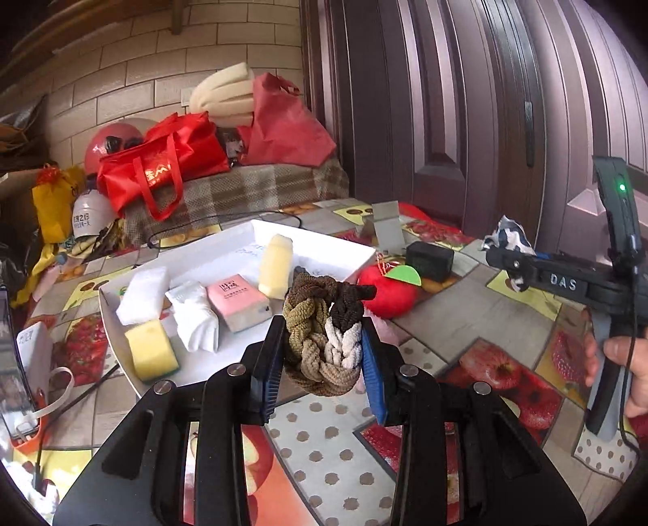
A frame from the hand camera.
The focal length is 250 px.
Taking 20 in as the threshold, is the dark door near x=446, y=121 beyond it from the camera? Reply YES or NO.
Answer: YES
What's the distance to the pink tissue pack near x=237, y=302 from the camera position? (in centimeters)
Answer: roughly 23.7 cm
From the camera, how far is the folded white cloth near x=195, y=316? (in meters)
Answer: roughly 0.206 m
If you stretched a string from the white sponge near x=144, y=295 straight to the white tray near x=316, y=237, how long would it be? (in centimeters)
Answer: roughly 25.2 cm
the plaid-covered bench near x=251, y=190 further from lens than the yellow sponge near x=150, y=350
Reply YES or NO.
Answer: YES
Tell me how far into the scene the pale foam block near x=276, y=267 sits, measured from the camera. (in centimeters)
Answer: roughly 24.2 cm
